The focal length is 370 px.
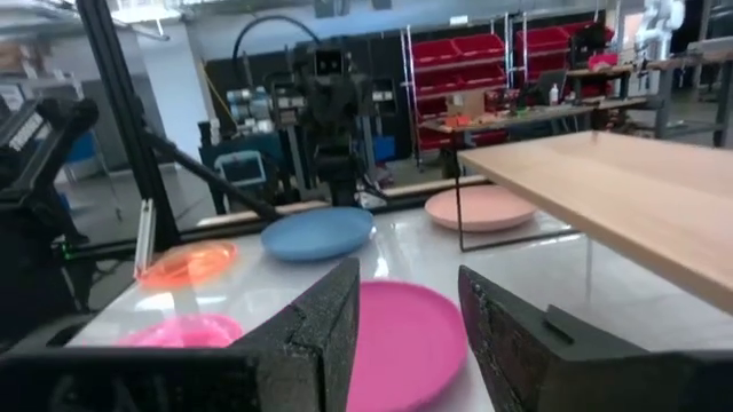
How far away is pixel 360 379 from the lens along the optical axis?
0.32m

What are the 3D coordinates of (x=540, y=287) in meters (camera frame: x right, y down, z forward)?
(0.196, 0.090, 0.421)

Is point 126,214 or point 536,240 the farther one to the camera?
point 126,214

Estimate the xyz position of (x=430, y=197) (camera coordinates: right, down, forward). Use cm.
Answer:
(12.7, -2.3, 76.2)

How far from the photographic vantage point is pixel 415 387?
11.79 inches

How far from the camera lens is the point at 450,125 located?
302.3 centimetres

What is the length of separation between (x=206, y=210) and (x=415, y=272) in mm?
3893

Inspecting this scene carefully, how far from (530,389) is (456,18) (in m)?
4.83

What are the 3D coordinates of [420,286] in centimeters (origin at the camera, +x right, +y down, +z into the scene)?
(5.8, 8.6, 40.8)

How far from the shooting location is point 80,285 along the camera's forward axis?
2.414ft

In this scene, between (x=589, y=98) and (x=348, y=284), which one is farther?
(x=589, y=98)

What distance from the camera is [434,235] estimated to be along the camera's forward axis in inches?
23.90

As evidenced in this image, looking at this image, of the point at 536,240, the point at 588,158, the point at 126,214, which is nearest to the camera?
the point at 588,158

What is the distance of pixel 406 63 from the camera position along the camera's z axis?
4169 mm

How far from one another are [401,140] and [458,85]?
34.79 inches

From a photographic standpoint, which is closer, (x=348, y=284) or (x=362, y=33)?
(x=348, y=284)

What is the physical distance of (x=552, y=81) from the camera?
344.2 cm

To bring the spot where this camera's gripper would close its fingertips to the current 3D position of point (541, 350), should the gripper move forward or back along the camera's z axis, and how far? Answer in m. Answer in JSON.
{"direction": "back", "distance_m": 0.048}

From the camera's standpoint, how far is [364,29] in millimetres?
4512

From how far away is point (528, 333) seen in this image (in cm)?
6.6

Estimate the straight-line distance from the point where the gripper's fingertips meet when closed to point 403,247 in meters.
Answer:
0.47

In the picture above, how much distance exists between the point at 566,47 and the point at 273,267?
15.529 feet

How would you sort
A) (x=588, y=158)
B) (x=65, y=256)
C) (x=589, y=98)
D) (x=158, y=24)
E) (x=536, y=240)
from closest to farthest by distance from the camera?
(x=588, y=158) → (x=536, y=240) → (x=65, y=256) → (x=589, y=98) → (x=158, y=24)

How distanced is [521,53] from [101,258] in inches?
179.70

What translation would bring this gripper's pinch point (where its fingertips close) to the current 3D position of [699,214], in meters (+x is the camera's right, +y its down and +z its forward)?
(0.183, -0.015, 0.106)

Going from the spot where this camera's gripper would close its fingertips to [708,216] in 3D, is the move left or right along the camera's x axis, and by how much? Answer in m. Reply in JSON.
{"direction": "right", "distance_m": 0.184}

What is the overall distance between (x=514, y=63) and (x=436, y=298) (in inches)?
177.57
